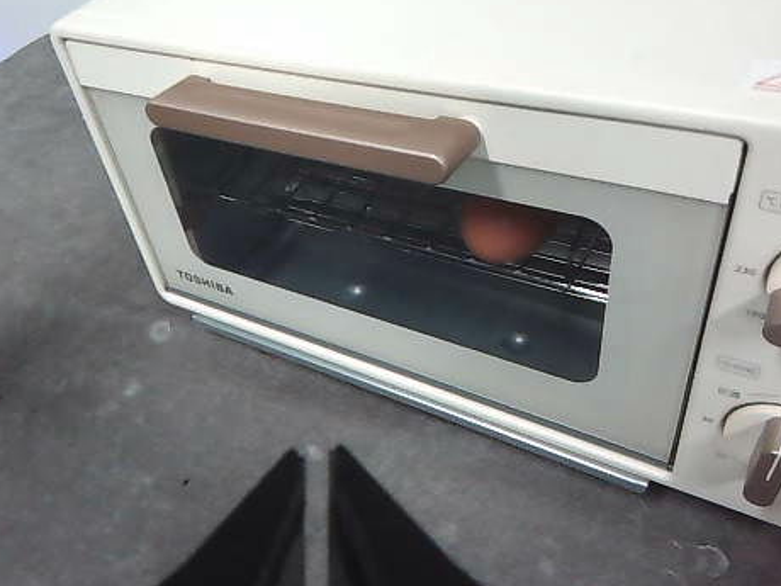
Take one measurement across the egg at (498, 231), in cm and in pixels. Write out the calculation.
Physical span ~ 3.8 cm
Edges: (461, 223), (543, 242)
Apparent span = sqrt((543 - 461)**2 + (242 - 223)**2) = 84 px
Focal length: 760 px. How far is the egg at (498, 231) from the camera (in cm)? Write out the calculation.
Depth = focal length * physical span / apparent span = 760 * 3.8 / 84 = 34.4 cm
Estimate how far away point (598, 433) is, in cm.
33.5
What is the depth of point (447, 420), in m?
0.402
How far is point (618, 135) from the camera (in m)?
0.236
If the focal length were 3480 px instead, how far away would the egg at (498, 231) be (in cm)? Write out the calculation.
Depth = focal length * physical span / apparent span = 3480 * 3.8 / 84 = 157.4 cm
